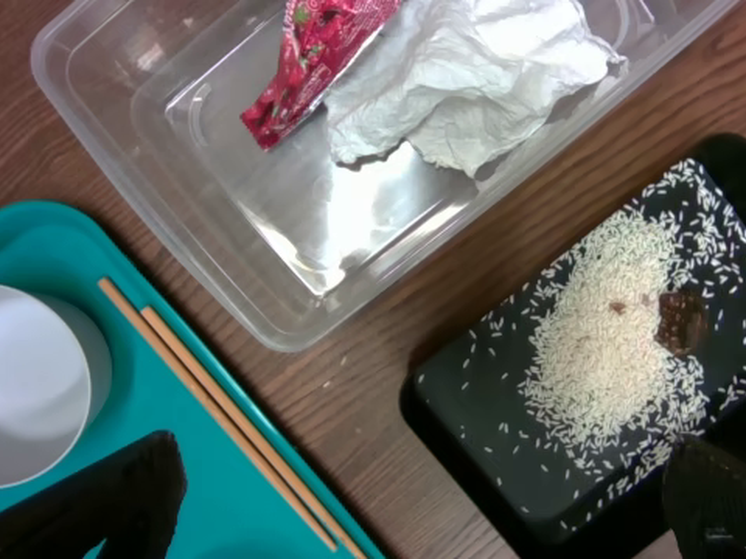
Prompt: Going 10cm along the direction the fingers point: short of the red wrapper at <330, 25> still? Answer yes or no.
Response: yes

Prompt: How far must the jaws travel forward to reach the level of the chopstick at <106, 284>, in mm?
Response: 221mm

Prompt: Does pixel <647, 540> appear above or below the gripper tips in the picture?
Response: below

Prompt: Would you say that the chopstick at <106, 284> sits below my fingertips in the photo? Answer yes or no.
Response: no

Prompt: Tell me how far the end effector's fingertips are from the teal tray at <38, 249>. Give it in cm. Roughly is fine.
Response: 34cm

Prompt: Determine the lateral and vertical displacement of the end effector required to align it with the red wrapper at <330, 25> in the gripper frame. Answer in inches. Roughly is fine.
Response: 2in left; 3in up

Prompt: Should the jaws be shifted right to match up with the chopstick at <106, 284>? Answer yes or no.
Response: no

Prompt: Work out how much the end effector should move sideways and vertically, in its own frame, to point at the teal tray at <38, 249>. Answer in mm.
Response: 251mm left; 47mm down

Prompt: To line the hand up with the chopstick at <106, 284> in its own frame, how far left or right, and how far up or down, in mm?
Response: 206mm left; 68mm down

